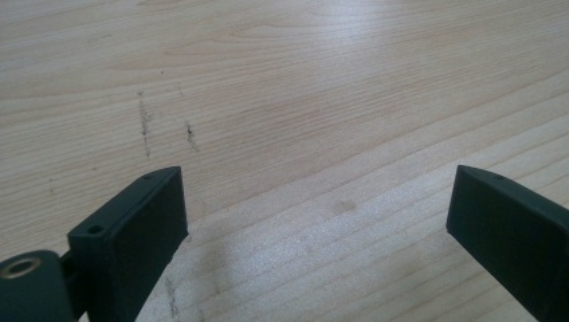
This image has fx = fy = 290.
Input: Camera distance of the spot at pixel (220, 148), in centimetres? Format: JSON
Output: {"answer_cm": 14}
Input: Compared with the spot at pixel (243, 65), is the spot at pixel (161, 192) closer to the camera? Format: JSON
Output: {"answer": true}
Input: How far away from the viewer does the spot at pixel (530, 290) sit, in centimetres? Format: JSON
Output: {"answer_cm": 7}
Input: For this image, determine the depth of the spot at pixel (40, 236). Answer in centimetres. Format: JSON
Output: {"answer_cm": 12}
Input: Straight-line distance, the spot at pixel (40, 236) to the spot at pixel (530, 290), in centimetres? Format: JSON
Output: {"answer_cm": 17}
